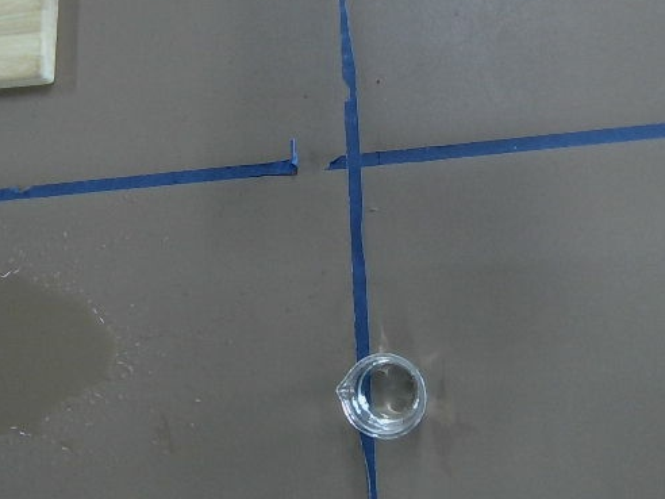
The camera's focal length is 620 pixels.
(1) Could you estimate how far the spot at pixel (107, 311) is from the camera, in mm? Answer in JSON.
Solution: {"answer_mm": 471}
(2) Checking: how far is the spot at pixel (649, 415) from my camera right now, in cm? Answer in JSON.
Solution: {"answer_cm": 39.6}
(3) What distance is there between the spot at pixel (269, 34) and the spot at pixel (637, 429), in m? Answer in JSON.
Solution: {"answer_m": 0.378}
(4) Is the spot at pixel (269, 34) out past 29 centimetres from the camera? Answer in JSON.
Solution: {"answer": true}
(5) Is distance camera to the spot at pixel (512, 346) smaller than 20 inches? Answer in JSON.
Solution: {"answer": true}
